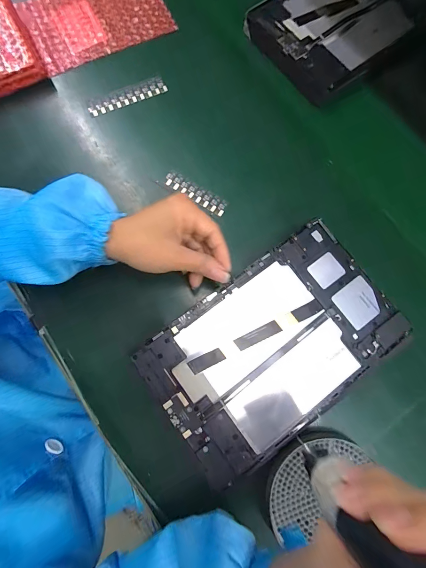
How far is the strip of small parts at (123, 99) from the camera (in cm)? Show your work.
Endpoints: (88, 111), (165, 84)
Actual size: about 10.2 cm
Size in pixels = sqrt((165 - 88)^2 + (111 - 84)^2) = 82 px
Focal length: about 300 px
Depth = focal length * actual size / size in pixels = 300 * 10.2 / 82 = 37.3 cm
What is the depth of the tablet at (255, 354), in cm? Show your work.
Endpoints: (173, 427), (367, 276)
Actual size: about 24.3 cm
Size in pixels = sqrt((367 - 173)^2 + (427 - 276)^2) = 246 px
Depth = focal length * actual size / size in pixels = 300 * 24.3 / 246 = 29.6 cm
